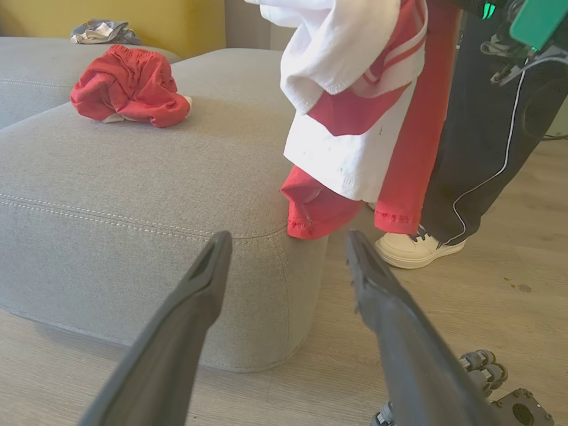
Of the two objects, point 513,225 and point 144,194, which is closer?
point 144,194

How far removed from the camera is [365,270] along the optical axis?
0.084 meters

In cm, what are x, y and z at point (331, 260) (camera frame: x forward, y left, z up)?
(75.8, -12.3, -12.3)

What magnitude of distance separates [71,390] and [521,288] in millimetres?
996

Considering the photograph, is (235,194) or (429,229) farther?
(429,229)

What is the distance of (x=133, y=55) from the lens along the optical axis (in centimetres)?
39.5

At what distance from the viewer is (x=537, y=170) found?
4.041 ft

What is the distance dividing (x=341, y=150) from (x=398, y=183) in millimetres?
57

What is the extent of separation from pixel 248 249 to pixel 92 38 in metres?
1.061

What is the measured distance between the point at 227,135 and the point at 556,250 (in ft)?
3.342

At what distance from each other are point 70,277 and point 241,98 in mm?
393

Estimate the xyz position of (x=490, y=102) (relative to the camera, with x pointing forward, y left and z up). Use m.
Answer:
(0.506, -0.383, 0.206)

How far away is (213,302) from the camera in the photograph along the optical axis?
0.088 m

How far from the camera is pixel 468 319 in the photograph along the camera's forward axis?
632 millimetres

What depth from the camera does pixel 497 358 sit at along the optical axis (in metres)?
0.561

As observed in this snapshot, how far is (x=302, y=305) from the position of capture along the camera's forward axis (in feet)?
1.258

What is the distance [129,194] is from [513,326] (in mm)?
799

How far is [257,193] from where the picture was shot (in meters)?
0.348

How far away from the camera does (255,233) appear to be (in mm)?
319

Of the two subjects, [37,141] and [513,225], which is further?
[513,225]

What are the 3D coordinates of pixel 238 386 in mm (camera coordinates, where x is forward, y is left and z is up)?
(508, 79, -299)

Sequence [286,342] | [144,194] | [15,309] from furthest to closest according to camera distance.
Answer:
[15,309], [286,342], [144,194]

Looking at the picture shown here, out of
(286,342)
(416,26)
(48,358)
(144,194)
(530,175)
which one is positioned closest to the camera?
(416,26)
